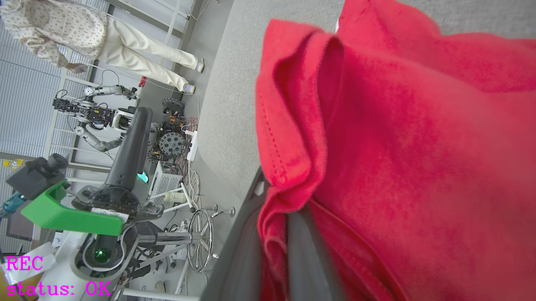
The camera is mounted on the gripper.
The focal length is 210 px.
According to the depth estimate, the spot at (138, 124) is 0.23 meters from the camera.
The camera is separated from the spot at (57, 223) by 0.18 meters.
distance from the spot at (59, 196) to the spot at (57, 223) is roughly 0.04 meters
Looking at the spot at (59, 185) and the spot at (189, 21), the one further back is the spot at (189, 21).
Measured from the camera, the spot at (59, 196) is 0.20 meters away.
